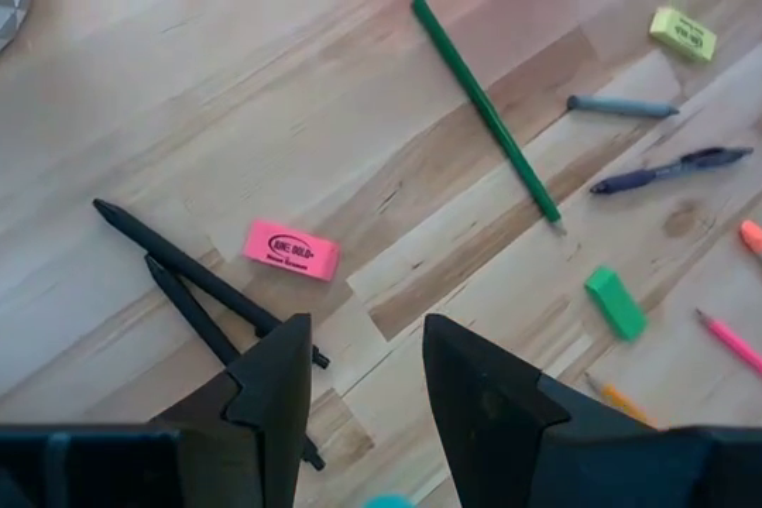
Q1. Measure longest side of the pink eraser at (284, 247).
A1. My estimate is 5.0cm.

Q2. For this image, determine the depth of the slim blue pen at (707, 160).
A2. Maybe 31.8cm.

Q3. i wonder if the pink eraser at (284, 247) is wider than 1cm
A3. yes

